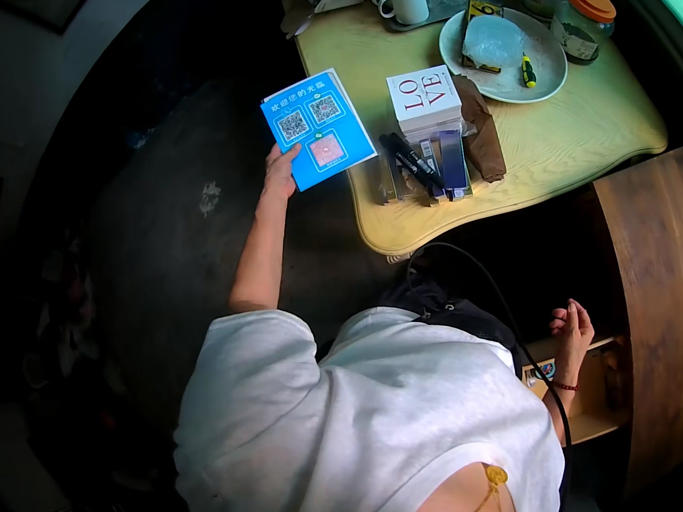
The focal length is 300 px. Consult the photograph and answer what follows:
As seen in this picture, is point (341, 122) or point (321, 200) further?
point (321, 200)

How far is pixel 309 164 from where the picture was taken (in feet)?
1.676

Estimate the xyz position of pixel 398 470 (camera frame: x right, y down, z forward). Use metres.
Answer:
(0.030, 0.131, 0.144)

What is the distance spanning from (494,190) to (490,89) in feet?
0.768

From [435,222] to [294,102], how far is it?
1.202ft

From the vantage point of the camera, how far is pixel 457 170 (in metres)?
0.493

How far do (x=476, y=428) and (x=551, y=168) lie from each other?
54.2 cm

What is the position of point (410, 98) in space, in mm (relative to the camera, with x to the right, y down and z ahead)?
(112, -267, 445)

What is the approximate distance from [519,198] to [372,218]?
0.309 meters

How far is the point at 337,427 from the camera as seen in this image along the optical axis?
0.508ft

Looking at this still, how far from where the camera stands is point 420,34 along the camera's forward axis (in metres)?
0.575

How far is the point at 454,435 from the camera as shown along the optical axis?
7.14 inches

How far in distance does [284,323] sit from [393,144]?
402mm

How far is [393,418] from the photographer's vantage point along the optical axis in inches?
6.58

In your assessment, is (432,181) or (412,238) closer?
(432,181)

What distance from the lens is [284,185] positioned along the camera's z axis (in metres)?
0.485

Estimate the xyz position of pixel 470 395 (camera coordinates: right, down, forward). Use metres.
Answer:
(0.100, 0.114, 0.203)

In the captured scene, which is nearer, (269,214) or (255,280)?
(255,280)

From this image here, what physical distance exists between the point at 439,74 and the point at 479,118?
148mm

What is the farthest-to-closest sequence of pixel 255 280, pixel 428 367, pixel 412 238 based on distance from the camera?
pixel 412 238 → pixel 255 280 → pixel 428 367

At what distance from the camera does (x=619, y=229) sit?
35.8 cm

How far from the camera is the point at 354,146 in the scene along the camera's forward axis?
0.503 metres

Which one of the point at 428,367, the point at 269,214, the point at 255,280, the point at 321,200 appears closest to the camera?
the point at 428,367
